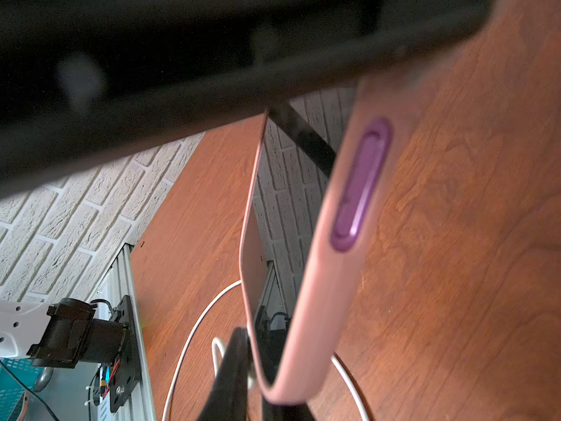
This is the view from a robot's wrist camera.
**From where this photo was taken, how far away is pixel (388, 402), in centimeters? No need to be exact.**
18

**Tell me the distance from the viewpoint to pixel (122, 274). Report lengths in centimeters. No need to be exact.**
57

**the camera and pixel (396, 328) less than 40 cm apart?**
yes

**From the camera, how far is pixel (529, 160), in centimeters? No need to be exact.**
19

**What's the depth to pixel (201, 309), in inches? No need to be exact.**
13

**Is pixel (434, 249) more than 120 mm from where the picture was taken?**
yes

